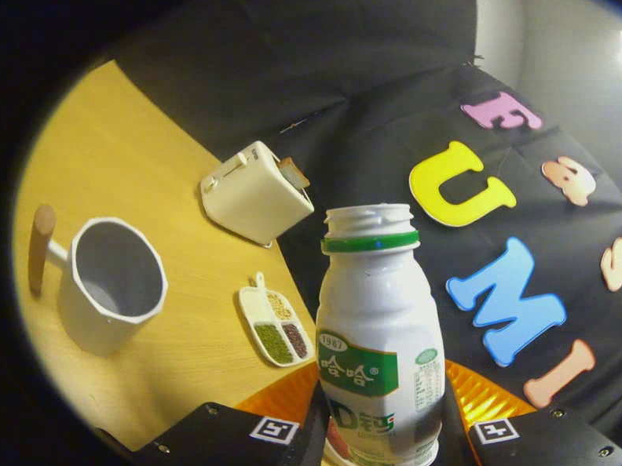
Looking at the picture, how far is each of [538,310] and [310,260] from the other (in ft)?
2.575

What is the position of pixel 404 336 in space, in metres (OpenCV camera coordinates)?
(0.031, 0.041, 0.078)

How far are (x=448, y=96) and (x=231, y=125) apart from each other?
1.072 metres

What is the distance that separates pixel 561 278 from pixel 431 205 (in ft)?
1.808

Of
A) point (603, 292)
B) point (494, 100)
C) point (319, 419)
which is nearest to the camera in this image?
point (319, 419)

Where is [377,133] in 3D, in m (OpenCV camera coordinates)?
(0.258, -0.508, 1.036)

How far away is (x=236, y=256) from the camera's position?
1.726 feet

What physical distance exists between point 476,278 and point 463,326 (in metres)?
0.177

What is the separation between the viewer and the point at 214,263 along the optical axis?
1.428ft

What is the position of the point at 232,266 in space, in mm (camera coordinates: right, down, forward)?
(-155, 68, 479)

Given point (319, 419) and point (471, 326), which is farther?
point (471, 326)

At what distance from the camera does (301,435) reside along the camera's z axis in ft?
0.203

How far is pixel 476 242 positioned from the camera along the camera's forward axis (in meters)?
0.698

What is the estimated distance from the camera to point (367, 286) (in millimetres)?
85

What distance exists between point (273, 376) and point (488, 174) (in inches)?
39.10

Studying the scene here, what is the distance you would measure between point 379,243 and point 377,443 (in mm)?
105

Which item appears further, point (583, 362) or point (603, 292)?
point (603, 292)

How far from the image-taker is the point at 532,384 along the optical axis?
428mm

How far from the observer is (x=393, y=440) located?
0.240 ft

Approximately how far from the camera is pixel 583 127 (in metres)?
1.132

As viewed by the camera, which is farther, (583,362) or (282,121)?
(282,121)

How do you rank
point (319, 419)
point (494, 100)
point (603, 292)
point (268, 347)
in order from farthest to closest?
1. point (494, 100)
2. point (603, 292)
3. point (268, 347)
4. point (319, 419)

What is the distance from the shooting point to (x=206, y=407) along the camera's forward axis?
2.81 inches
